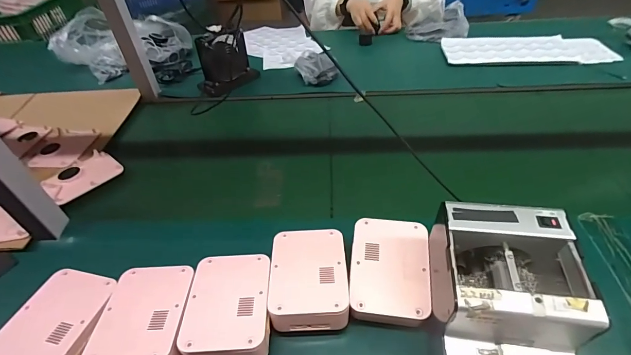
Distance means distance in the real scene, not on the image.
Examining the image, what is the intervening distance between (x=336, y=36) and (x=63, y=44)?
807 millimetres

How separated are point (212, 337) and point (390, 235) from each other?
25.2cm

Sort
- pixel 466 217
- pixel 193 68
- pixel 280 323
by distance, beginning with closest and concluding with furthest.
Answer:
pixel 466 217 → pixel 280 323 → pixel 193 68

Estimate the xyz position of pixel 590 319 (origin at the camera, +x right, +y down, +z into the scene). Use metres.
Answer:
(0.234, 0.121, 0.287)

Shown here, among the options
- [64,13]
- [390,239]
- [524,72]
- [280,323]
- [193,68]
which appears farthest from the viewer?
[64,13]

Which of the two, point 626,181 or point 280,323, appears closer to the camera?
point 280,323

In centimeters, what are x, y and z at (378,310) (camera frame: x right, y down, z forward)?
(7.6, 16.0, 40.4)

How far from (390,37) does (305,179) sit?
68.6 cm

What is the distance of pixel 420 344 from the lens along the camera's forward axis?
16.28 inches

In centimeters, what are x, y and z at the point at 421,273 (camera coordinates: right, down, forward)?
(13.3, 12.0, 42.2)

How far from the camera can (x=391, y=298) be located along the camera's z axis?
410 millimetres

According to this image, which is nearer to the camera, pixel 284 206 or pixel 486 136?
pixel 284 206

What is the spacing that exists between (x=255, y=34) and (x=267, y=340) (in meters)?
1.028

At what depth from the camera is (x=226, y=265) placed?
453 mm

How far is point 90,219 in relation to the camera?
582 mm

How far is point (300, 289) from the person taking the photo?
41.5 centimetres

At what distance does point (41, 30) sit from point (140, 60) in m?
0.874

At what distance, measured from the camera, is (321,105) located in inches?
32.45

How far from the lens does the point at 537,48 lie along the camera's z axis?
91.9 cm

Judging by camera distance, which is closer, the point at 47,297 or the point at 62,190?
the point at 47,297

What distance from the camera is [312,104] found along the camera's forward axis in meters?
0.833

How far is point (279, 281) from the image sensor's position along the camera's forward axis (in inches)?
16.78

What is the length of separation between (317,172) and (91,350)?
41.8cm
